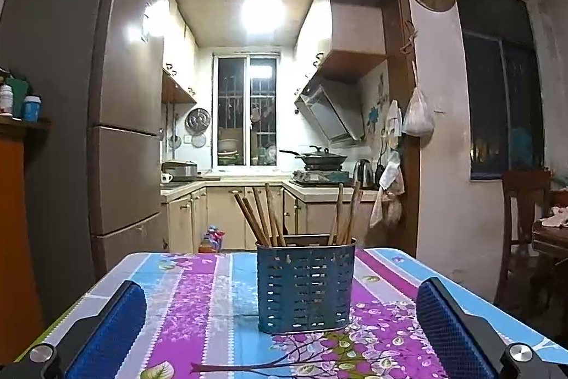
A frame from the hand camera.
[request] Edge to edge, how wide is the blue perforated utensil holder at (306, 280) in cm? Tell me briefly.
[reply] Best guess: 13.8 centimetres.
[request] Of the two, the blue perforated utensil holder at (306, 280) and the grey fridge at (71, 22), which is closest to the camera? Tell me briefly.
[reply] The blue perforated utensil holder.
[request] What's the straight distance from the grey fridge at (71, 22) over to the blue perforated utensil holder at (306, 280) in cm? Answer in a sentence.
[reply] It's about 111.9 centimetres.
